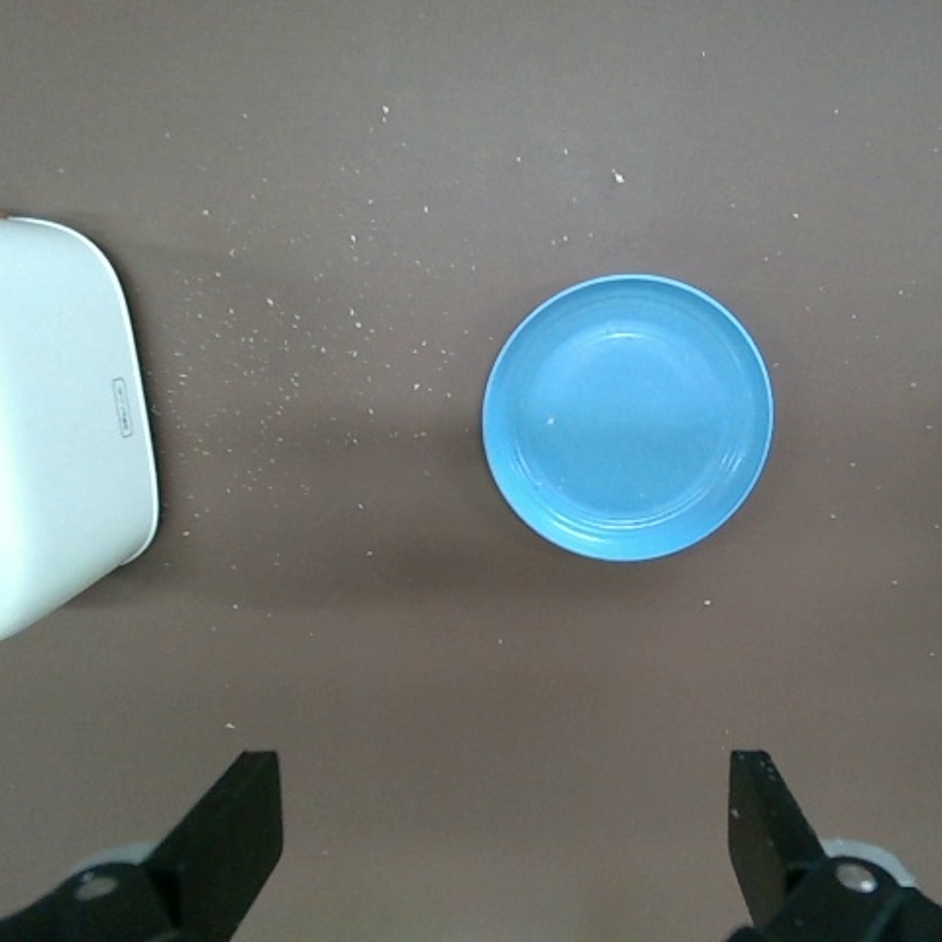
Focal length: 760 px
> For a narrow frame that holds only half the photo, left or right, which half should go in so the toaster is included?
Left
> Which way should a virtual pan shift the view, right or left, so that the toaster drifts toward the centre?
Left
